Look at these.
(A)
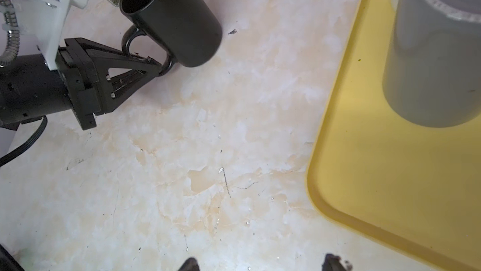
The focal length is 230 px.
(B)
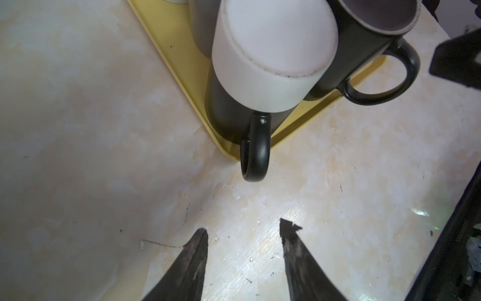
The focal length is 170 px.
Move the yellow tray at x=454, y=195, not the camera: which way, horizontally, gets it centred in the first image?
left
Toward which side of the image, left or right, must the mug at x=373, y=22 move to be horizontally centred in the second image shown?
left
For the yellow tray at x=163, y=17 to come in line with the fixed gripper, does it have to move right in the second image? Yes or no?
yes
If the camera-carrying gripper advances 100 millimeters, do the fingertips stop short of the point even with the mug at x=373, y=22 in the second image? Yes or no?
no
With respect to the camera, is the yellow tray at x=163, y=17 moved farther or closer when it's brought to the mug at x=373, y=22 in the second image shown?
closer
